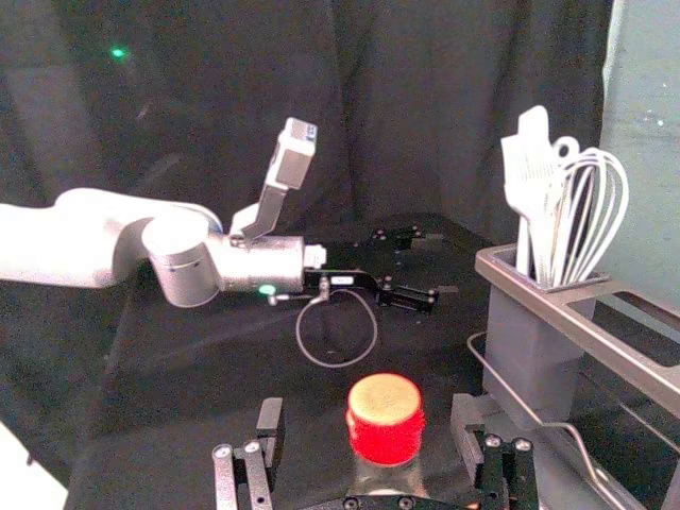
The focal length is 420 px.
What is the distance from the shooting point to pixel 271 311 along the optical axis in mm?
556

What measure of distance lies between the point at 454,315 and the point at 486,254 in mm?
235

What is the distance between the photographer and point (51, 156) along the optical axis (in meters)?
0.70

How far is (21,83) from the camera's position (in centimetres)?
64.9

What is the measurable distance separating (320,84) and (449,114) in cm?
26.6

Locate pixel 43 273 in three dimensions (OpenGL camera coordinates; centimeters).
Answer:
(-27.7, -1.6, -38.8)

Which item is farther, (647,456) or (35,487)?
(35,487)

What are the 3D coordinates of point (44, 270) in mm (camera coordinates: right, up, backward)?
(-275, -13, -386)

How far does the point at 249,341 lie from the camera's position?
49.8 centimetres

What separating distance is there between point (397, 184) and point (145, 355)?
57.7 centimetres

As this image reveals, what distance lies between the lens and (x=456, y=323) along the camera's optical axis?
0.51 metres

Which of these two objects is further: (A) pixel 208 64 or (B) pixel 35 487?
(B) pixel 35 487

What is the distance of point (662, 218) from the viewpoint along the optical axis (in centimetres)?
73.5

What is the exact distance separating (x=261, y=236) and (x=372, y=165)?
1.567 ft

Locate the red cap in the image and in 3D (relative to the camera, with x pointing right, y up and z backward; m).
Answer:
[385, 420], at (0.017, -0.062, -0.157)

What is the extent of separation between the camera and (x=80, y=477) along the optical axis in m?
0.34

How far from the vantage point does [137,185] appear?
74.6cm

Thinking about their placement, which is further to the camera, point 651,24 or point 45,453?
point 45,453
